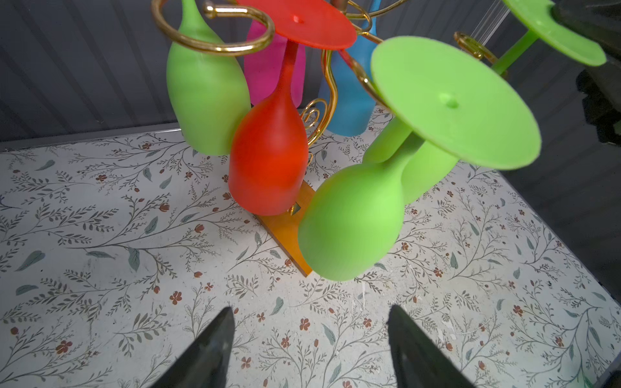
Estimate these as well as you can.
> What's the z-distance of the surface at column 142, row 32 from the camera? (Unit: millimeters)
Estimated at 368 mm.
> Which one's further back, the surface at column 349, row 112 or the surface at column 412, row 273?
The surface at column 412, row 273 is more distant.
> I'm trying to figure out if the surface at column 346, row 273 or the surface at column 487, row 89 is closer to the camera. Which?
I'd say the surface at column 487, row 89.
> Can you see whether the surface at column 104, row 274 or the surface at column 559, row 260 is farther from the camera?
The more distant is the surface at column 559, row 260.
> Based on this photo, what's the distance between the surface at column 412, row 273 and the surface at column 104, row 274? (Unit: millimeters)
The distance is about 508 mm.
